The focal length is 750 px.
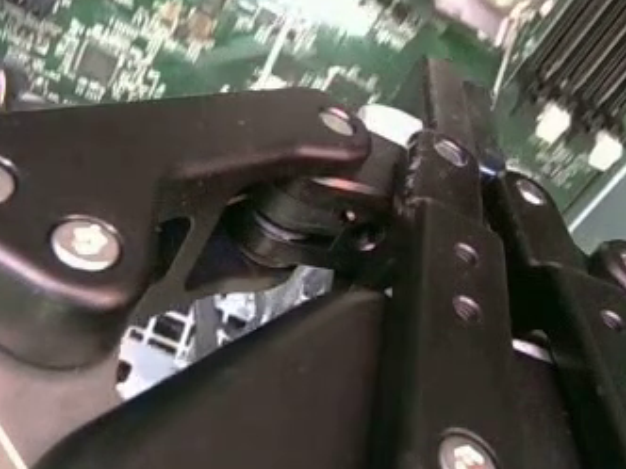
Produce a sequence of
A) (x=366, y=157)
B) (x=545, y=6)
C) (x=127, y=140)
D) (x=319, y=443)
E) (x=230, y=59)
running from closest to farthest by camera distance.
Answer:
(x=319, y=443)
(x=127, y=140)
(x=366, y=157)
(x=545, y=6)
(x=230, y=59)

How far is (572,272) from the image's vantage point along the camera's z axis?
104 millimetres

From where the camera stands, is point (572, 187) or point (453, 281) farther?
point (572, 187)

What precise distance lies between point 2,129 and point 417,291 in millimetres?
49

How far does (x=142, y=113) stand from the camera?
3.82 inches

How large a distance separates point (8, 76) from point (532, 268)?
199mm

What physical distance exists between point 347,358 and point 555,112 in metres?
0.16

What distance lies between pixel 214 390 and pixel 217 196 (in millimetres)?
35

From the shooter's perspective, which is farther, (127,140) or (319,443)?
(127,140)

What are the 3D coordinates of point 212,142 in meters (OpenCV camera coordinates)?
(-0.013, -0.012, 0.099)

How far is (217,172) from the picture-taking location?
96 millimetres

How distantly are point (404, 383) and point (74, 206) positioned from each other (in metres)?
0.04

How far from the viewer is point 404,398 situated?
7.1 cm

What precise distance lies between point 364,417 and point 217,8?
0.580 feet

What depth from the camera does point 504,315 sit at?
0.09 meters

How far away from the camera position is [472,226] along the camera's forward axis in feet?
0.34

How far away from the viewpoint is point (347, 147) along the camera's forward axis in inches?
4.42

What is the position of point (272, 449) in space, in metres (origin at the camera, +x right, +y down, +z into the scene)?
(-0.003, 0.019, 0.069)

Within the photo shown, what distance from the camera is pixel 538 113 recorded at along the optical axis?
0.22 meters

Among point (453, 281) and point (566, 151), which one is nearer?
point (453, 281)

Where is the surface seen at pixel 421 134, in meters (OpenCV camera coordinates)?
(0.019, -0.017, 0.127)

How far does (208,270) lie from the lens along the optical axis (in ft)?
0.36

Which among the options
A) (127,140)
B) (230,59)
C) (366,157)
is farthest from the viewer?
(230,59)
